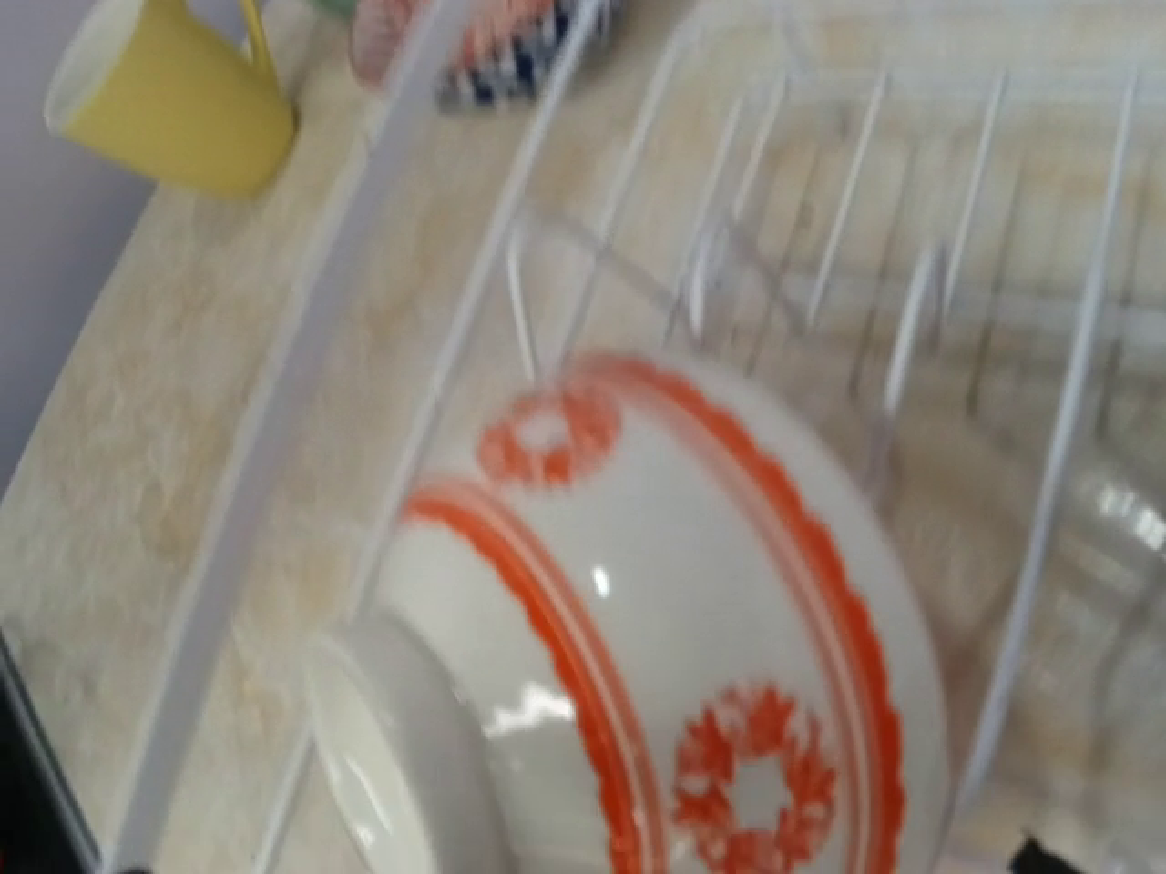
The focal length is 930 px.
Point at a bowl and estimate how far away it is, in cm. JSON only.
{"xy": [642, 650], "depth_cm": 10.8}
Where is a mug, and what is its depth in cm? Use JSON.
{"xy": [152, 90], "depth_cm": 37.0}
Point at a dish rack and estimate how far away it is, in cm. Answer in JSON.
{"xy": [1030, 350], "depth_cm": 20.2}
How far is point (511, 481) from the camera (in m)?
0.128
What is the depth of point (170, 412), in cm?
42.4
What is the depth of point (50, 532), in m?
0.469
